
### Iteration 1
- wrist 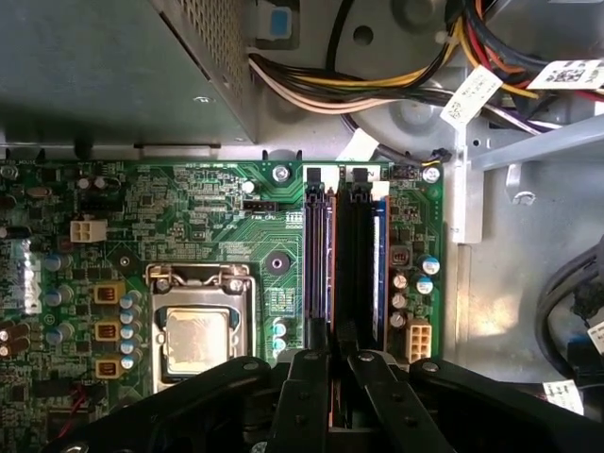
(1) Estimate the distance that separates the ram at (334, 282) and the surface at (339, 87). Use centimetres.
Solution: 9.1 centimetres
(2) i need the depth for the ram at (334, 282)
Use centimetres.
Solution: 15.8 centimetres
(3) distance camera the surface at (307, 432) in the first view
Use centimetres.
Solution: 7.5 centimetres

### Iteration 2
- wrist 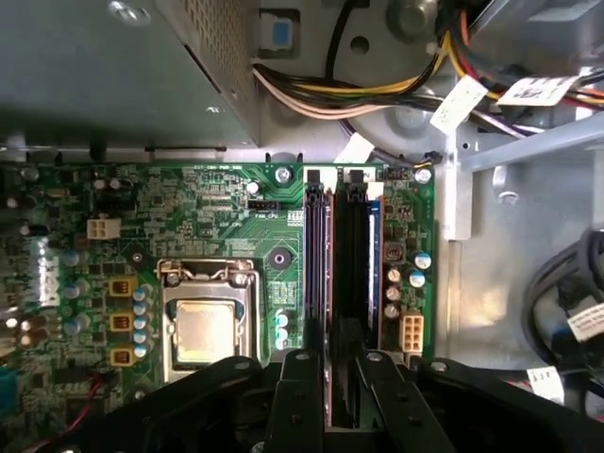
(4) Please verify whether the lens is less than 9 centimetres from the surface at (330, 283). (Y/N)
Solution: N
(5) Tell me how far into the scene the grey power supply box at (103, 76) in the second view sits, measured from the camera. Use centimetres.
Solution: 9.5 centimetres

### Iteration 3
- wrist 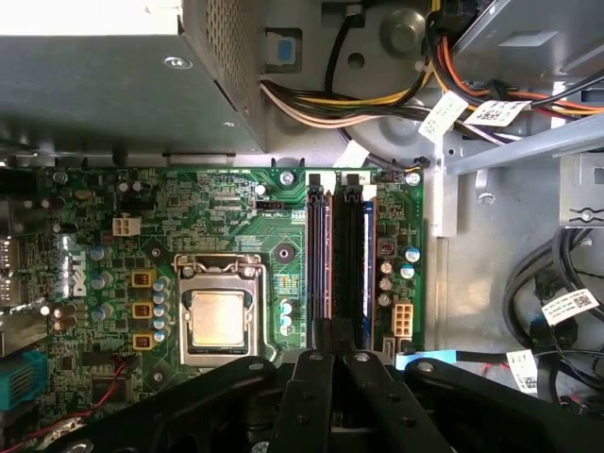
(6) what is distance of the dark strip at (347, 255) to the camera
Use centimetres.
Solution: 20.2 centimetres
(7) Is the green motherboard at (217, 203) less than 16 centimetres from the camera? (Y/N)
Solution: N
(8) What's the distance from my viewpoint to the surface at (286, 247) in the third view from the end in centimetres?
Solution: 18.1 centimetres
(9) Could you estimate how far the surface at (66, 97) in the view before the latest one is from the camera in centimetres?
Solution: 11.1 centimetres
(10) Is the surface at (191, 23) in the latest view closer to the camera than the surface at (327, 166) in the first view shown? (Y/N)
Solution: Y
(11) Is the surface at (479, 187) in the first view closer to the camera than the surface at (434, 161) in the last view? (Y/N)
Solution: Y
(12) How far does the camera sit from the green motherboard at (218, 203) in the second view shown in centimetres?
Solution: 19.4 centimetres
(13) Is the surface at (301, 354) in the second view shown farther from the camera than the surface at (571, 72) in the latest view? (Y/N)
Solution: N
